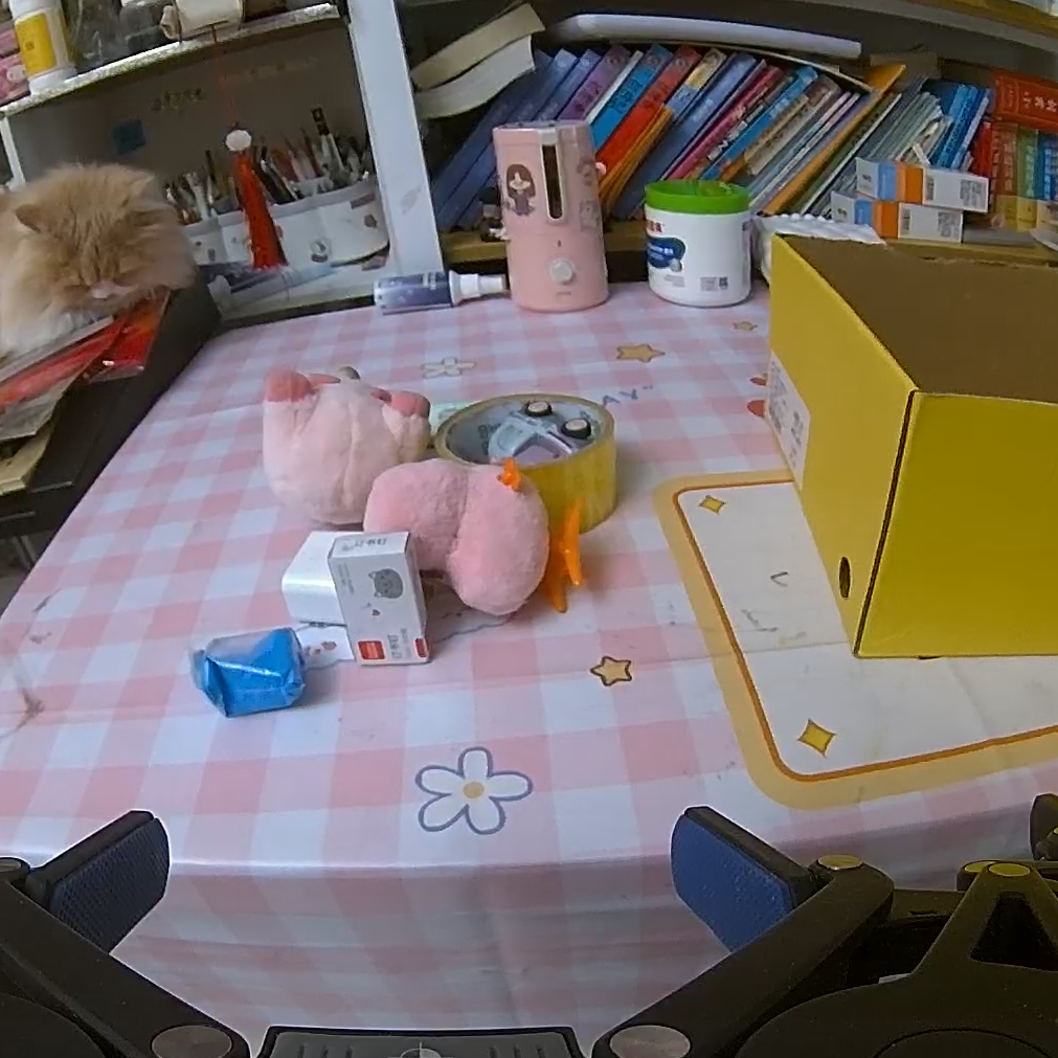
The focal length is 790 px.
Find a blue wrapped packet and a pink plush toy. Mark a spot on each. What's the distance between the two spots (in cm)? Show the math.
Blue wrapped packet: pixel (254, 671), depth ≈ 31.1 cm
Pink plush toy: pixel (411, 493), depth ≈ 31.4 cm
Offset in the image plane ≈ 9.6 cm
Depth offset = 31.4 - 31.1 = 0.3 cm
Total distance = √(offset in the image plane² + depth offset²) = √(9.6² + 0.3²) = 9.6 cm
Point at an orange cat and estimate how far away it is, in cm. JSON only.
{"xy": [3, 273], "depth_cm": 56.7}
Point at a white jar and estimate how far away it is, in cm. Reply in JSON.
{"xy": [699, 242], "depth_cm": 57.3}
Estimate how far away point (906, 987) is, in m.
0.06
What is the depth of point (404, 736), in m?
0.30
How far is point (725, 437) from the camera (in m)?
0.44
